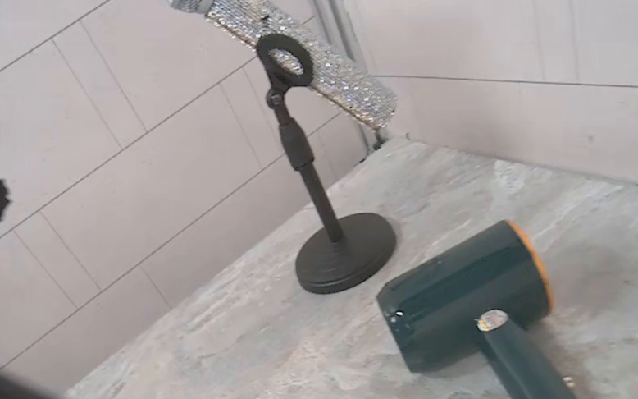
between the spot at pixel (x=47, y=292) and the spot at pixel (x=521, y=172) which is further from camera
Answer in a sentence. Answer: For the spot at pixel (x=47, y=292) versus the spot at pixel (x=521, y=172), the deeper object is the spot at pixel (x=47, y=292).
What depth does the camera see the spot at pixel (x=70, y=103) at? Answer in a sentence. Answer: The spot at pixel (x=70, y=103) is at a depth of 69.7 centimetres.
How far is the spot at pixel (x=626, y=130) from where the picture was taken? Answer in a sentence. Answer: The camera sees the spot at pixel (x=626, y=130) at a depth of 52.8 centimetres.
